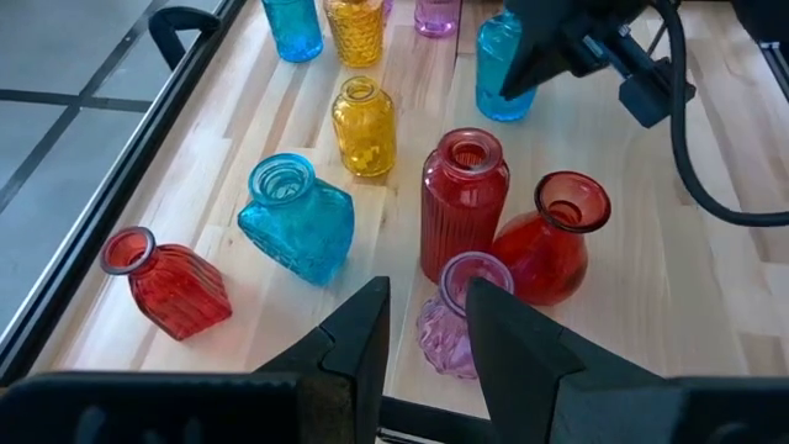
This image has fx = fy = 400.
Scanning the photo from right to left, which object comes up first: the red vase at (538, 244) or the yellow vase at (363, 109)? The red vase.
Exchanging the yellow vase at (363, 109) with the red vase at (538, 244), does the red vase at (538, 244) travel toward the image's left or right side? Left.
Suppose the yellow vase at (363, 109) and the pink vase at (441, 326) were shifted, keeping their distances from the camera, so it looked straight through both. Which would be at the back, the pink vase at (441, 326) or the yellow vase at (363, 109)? The yellow vase.
